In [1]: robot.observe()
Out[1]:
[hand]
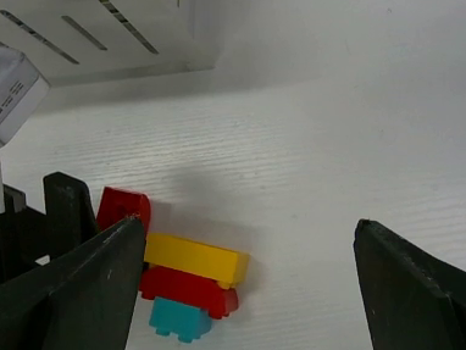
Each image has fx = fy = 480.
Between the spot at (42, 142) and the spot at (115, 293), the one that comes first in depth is the spot at (115, 293).
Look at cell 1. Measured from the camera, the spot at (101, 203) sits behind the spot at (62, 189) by 11.0 centimetres.
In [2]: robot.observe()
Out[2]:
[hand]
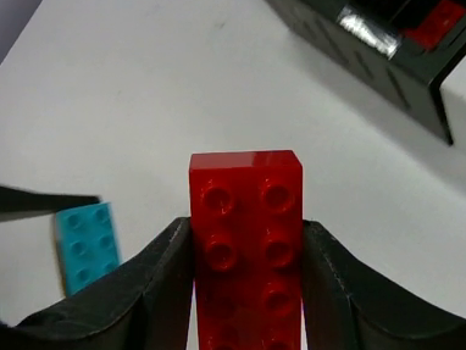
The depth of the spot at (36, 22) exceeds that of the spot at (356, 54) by 33.7 centimetres.
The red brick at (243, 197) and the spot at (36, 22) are 61.6 centimetres apart.
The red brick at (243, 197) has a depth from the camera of 13.4 centimetres.
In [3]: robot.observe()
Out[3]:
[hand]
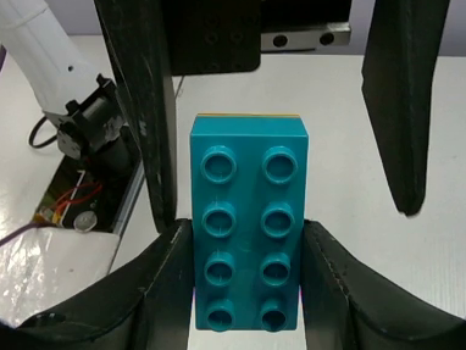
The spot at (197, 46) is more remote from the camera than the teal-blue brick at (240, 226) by 5.4 centimetres.
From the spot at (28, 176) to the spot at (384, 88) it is 62.0 centimetres.
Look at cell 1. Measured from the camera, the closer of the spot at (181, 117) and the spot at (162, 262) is the spot at (162, 262).
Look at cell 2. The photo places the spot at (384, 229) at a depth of 37.0 centimetres.
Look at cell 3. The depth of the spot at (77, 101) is 52.3 centimetres.
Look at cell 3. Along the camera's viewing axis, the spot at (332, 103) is 67.7 centimetres out.
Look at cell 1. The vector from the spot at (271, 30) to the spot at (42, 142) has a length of 20.2 centimetres.
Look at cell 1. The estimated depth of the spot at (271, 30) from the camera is 35.4 centimetres.
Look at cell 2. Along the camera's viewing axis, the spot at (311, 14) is 30.3 centimetres out.
